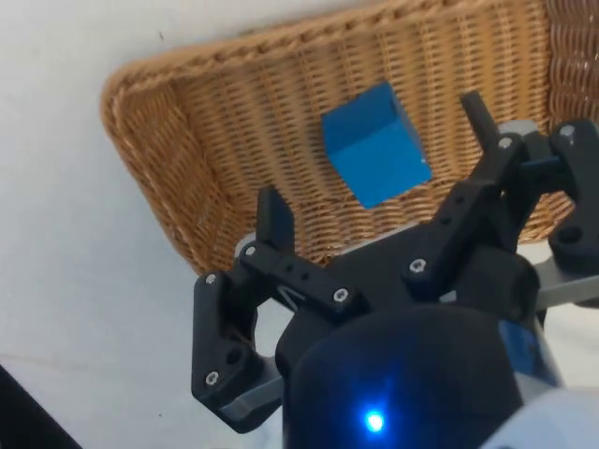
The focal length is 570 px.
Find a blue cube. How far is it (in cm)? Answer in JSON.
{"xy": [375, 143], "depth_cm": 34.4}
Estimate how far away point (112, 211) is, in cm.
45.8
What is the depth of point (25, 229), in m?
0.47
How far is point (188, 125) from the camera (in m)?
0.39
